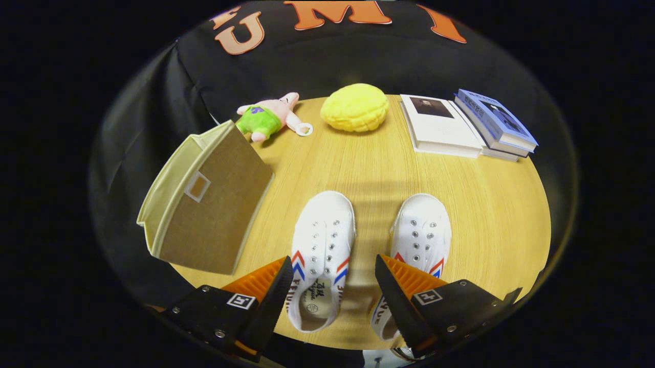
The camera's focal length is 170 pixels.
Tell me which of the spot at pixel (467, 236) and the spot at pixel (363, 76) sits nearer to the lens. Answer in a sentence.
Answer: The spot at pixel (467, 236) is in front.
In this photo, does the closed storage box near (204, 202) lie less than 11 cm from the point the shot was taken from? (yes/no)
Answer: No
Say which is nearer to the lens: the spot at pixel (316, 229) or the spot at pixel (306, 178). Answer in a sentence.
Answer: That would be the spot at pixel (316, 229).
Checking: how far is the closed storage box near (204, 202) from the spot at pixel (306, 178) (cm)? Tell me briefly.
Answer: Around 20.1 cm.
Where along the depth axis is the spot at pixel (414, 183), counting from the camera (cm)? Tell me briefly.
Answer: Depth: 27.5 cm.
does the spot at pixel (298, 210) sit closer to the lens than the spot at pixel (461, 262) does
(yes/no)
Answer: No
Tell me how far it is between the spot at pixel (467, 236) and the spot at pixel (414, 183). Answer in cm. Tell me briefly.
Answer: Estimated: 14.6 cm.
